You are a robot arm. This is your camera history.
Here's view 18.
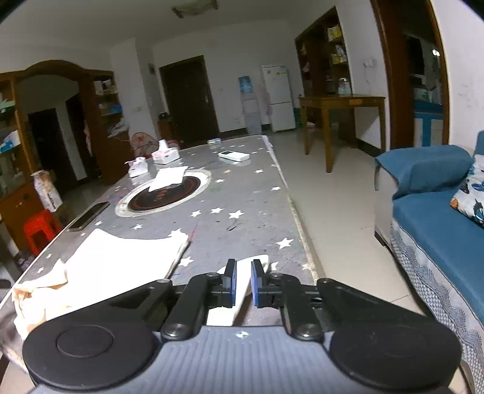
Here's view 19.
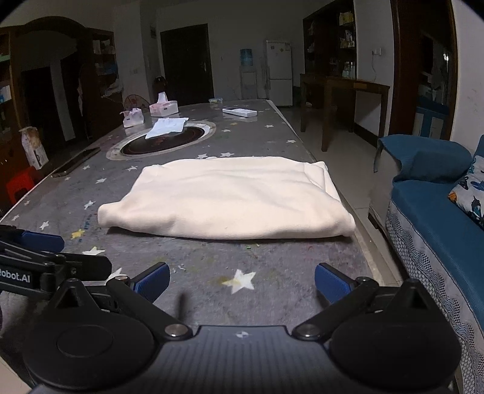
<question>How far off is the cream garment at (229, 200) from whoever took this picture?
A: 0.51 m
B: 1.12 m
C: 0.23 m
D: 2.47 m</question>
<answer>C</answer>
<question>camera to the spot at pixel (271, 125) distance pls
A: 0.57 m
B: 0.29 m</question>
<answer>A</answer>
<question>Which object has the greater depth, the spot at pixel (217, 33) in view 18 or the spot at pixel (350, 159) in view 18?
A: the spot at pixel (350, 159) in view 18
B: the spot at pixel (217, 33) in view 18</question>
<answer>B</answer>
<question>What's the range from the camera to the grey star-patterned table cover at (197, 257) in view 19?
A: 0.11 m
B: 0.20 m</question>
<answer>B</answer>
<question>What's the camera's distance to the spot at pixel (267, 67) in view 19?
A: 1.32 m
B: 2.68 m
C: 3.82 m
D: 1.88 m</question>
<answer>C</answer>
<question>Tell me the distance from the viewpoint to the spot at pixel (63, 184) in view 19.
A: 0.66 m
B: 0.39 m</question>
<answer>B</answer>
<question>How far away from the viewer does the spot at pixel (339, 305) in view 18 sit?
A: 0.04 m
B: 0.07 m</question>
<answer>B</answer>
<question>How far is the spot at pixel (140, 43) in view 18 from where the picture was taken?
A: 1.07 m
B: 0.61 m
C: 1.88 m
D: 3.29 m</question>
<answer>D</answer>
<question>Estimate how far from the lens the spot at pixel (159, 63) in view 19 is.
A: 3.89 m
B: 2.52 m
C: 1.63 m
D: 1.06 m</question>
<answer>A</answer>
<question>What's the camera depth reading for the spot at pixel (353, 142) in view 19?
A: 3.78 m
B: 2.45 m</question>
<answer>B</answer>
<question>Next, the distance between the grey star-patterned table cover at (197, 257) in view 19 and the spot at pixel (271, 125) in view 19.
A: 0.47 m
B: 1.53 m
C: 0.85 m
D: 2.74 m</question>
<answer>A</answer>
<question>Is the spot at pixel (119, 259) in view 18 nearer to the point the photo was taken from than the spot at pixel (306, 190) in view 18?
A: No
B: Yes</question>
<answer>B</answer>
